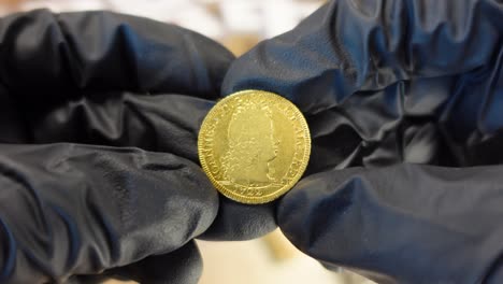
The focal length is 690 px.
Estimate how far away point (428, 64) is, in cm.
14.4
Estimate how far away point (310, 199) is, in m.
0.14
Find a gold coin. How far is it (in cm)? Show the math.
Position in the image: (254, 146)
Edges: (230, 198), (276, 95)
Span in pixels = √((276 − 230)² + (198 − 95)²) = 113 px
Physical span ≈ 2.4 cm
Distance = focal length × physical span / span in pixels = 690 × 2.4 / 113 = 14.7 cm
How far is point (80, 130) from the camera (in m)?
0.15
